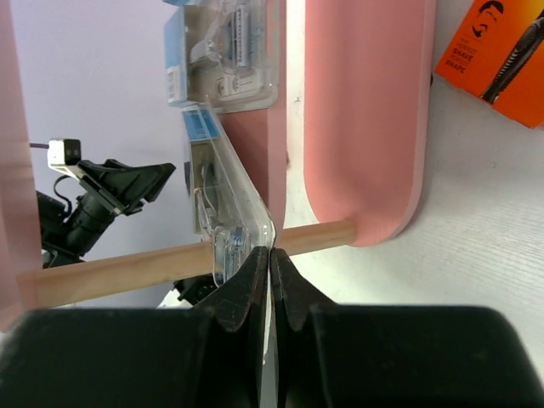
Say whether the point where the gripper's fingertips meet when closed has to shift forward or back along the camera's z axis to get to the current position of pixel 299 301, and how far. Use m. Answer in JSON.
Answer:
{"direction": "back", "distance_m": 0.068}

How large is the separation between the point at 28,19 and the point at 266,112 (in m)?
0.726

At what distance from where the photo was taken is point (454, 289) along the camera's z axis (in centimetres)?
32.8

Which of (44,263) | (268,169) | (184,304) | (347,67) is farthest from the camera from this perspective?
(184,304)

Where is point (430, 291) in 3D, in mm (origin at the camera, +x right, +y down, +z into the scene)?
(169, 93, 351)

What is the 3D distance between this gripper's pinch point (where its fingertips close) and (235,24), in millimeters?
166

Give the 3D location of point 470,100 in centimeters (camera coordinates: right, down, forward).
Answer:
(17.8, -9.1, 29.5)

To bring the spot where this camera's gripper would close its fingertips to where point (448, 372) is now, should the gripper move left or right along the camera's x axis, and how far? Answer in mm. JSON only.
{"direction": "right", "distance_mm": 19}

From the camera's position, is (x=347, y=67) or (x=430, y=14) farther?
(x=347, y=67)

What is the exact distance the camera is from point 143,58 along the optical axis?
79.4 centimetres

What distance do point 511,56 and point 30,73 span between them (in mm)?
827

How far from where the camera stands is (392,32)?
326 mm

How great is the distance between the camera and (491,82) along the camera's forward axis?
0.845ft

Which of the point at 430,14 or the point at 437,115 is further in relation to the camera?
the point at 437,115

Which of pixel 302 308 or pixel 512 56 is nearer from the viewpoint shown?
pixel 302 308

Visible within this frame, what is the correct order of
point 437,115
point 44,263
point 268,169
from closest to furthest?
point 268,169 < point 437,115 < point 44,263

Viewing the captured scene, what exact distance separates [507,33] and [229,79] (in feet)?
0.694

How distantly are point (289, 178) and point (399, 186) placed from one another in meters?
0.241

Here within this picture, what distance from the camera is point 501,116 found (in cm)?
27.5

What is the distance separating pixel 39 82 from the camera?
700 millimetres

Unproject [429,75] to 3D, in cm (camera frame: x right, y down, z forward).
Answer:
(14.9, -11.9, 31.1)

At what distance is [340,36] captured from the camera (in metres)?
0.385

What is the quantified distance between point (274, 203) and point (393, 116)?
0.176 metres

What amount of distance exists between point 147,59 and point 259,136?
2.284ft

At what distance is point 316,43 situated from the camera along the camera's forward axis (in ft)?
1.383

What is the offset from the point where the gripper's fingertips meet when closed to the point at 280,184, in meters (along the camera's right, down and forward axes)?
(0.010, -0.032, 0.092)

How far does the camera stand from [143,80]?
80.5 cm
